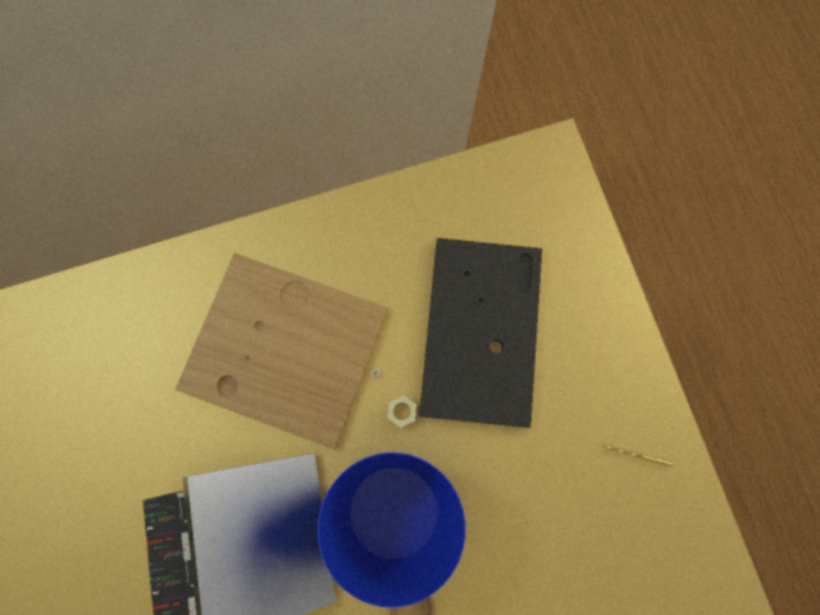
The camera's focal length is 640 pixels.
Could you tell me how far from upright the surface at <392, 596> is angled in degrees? 3 deg
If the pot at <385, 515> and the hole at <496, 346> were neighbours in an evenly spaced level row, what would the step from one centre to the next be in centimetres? 22.6 cm
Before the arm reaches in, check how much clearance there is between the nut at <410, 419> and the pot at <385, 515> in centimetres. 3.8 cm
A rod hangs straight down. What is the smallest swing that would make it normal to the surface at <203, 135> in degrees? 90 deg
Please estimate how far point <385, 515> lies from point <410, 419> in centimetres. 11.3 cm
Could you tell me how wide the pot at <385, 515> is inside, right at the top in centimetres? 13.9 cm
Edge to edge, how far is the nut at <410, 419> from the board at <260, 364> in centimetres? 4.0 cm
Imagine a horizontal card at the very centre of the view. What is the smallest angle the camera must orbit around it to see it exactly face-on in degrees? 11 deg
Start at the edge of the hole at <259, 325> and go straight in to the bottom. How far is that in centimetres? 0.5 cm
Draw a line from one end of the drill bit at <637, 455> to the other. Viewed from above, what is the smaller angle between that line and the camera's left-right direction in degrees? 15 deg
